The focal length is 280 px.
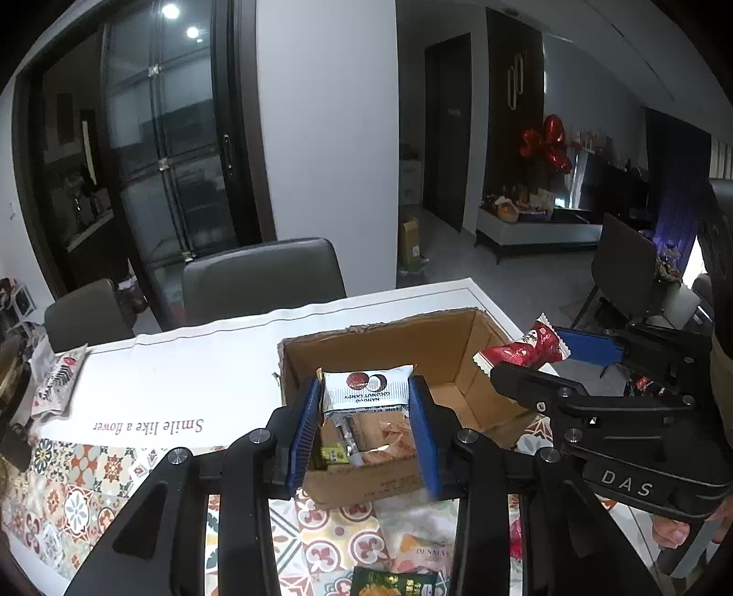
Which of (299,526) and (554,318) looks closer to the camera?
(299,526)

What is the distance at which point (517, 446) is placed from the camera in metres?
0.309

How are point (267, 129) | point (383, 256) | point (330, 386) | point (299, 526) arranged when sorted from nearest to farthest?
point (330, 386) → point (299, 526) → point (267, 129) → point (383, 256)

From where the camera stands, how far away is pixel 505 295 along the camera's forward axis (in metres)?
1.843

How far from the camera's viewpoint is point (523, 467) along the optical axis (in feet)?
0.202

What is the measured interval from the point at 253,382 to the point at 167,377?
0.614ft

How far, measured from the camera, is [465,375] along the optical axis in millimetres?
368

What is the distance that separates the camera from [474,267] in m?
2.168

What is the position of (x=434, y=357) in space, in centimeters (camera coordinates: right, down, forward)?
(8.7, 7.6, 35.0)

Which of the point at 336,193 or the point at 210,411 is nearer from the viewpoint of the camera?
the point at 210,411

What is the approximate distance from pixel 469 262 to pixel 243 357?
210.9 cm

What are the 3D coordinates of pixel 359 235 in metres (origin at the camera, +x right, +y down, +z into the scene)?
(-0.036, -0.306, 1.366)

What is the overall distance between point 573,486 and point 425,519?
28.3cm

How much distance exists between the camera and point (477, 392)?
13.48 inches

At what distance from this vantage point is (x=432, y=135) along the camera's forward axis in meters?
2.858

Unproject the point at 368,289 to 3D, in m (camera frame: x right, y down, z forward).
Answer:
(0.013, -0.044, 1.564)

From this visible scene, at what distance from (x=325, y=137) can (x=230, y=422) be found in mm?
1115

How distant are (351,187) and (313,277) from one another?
2.499 feet

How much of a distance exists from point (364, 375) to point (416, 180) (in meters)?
3.553

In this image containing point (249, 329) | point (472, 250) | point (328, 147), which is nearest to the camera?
point (249, 329)

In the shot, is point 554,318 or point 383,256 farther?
point 554,318

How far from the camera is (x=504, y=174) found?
212.4 centimetres

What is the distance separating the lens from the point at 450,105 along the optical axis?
7.670ft
